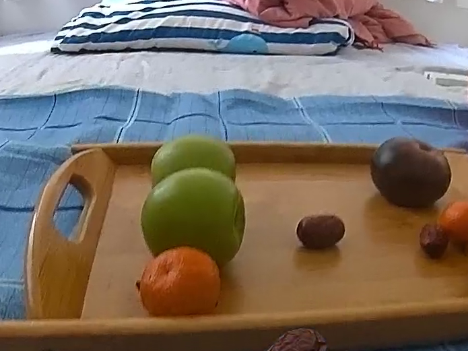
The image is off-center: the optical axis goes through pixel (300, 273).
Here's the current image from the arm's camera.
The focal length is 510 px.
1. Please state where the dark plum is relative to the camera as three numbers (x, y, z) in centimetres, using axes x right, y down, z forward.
8.7, -5.4, 36.7
